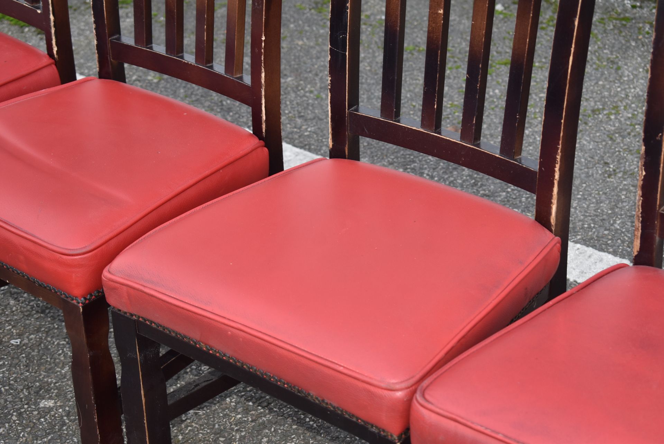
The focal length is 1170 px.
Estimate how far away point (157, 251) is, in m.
1.470
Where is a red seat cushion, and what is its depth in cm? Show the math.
Pixel: (339, 279)
Opposite edges: (103, 282), (548, 279)
Size in the image = sqrt((548 - 103)^2 + (282 - 279)^2) = 445 px
True size ≈ 54.0 cm
Depth = focal length * true size / size in the image = 1170 * 54.0 / 445 = 142.0 cm
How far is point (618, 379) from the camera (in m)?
1.270
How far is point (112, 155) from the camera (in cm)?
165.0
